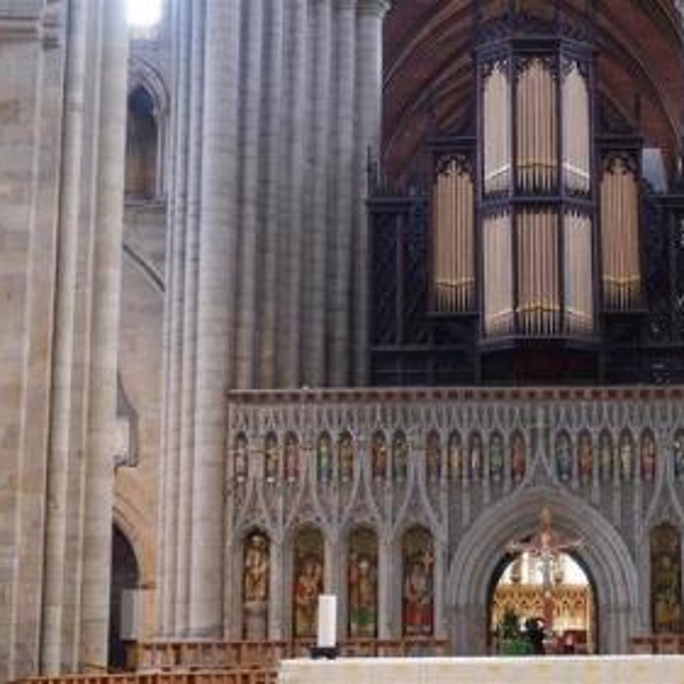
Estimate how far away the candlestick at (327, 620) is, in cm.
972.7
